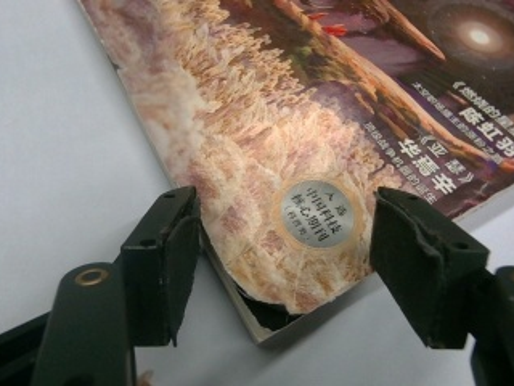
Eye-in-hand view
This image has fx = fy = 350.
Before I do anything, I need to know how wide the round silver sticker is. (Unit: centimeters)
Roughly 2.0 centimetres.
What distance separates the book from the camera, in centimeters?
Roughly 12.6 centimetres.
depth from camera for the round silver sticker
(Unit: centimeters)
Roughly 10.0 centimetres.
